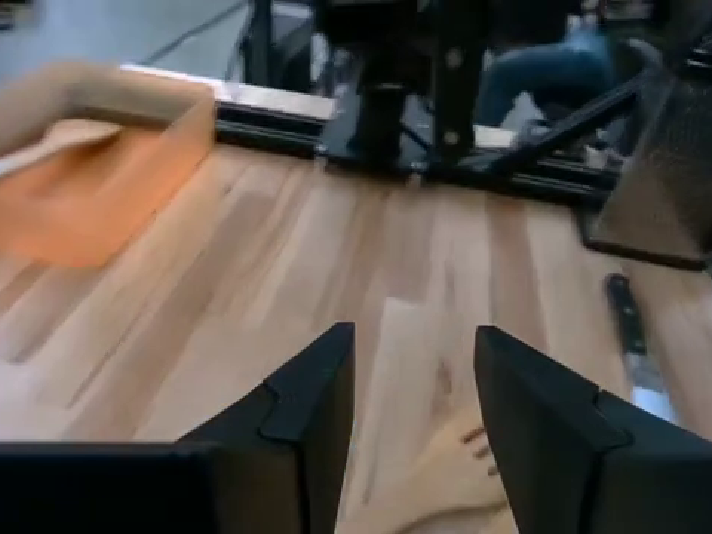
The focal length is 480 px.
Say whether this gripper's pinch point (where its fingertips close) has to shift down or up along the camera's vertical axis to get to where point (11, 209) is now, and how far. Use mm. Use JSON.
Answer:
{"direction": "up", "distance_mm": 61}

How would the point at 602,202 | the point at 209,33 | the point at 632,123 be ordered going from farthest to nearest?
the point at 209,33 > the point at 602,202 > the point at 632,123

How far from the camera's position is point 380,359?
1.145 feet

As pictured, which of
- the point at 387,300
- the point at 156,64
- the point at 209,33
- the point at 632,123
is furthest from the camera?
the point at 209,33

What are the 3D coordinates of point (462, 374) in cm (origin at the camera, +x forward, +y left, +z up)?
(34.6, -7.7, -7.8)

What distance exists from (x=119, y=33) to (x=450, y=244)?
12.481 ft

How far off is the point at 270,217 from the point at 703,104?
39.4cm

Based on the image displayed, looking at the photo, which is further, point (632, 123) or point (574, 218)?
point (574, 218)

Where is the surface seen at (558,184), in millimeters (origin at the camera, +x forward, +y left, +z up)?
(545, -234, 95)

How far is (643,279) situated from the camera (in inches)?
17.89

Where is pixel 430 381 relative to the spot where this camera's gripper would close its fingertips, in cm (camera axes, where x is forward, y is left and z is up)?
(22.9, -3.9, -6.1)

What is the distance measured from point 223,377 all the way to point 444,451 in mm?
153

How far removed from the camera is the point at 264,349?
1.138 ft

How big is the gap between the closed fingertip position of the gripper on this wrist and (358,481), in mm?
200

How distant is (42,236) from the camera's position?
371 millimetres

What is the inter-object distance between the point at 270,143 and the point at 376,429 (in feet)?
1.25

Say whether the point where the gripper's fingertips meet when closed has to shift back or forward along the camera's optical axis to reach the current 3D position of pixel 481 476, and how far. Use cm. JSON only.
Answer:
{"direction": "forward", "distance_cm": 17.8}

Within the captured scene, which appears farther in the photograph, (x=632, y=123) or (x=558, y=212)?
(x=558, y=212)

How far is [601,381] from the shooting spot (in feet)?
1.15

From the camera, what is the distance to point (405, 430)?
30.7 cm

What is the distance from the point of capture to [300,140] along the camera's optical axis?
0.57m

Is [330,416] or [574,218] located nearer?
[330,416]

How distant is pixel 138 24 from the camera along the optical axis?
360.3 cm

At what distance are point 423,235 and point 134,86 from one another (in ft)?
1.25

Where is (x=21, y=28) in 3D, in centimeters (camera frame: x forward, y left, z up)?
(329.4, 224.9, 160.2)

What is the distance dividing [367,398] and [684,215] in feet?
1.20

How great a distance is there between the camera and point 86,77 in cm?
56.4
